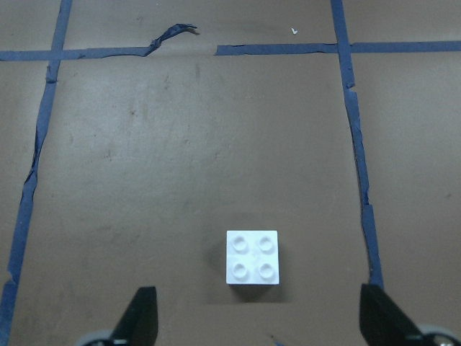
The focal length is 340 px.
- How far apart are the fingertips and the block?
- 4.5 cm
